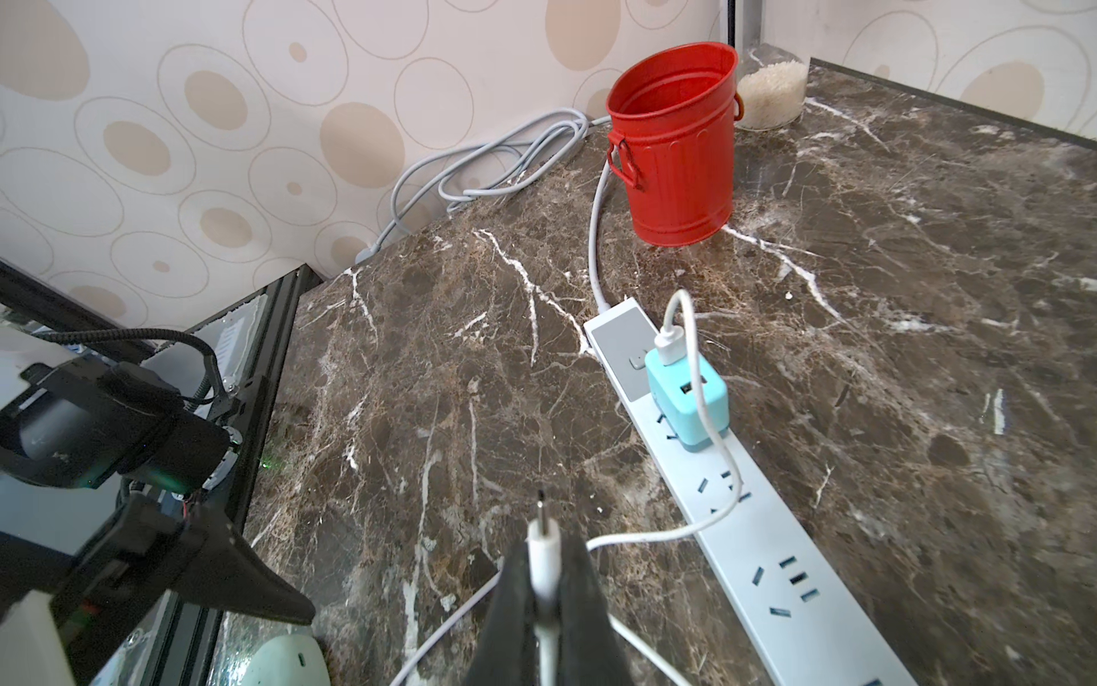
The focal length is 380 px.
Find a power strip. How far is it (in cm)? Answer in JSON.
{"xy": [817, 639], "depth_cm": 15.4}
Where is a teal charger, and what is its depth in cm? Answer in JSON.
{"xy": [668, 377], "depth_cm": 19.1}
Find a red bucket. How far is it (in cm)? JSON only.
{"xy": [687, 79], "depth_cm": 32.2}
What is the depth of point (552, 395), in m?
0.30
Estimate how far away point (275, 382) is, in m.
0.45
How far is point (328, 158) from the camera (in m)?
0.52
